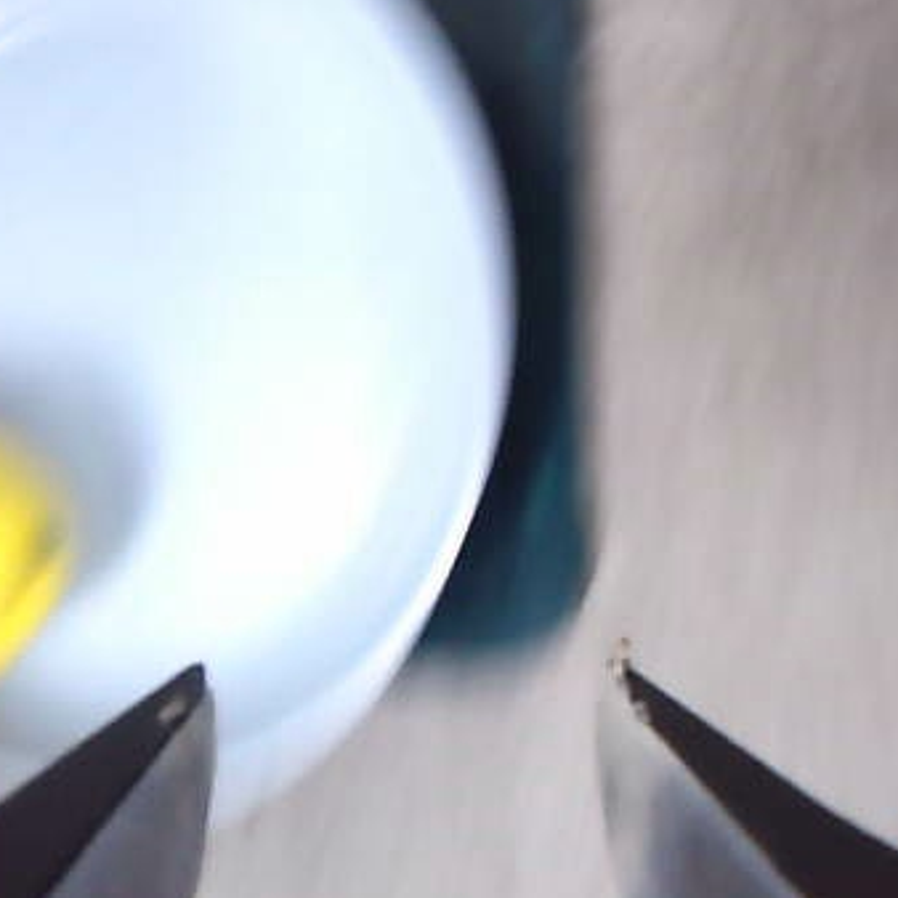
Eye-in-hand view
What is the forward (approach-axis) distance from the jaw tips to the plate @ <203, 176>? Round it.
6 inches

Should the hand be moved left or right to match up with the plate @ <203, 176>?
Left

